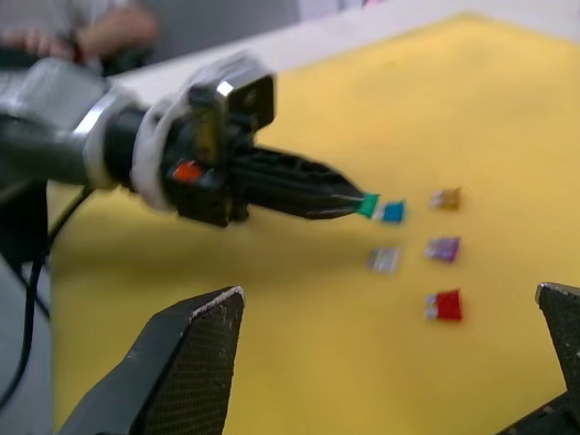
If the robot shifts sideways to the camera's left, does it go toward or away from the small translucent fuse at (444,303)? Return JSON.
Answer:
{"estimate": "away from"}
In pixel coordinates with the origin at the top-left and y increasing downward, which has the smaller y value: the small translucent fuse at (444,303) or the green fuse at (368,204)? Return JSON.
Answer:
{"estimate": "the green fuse"}
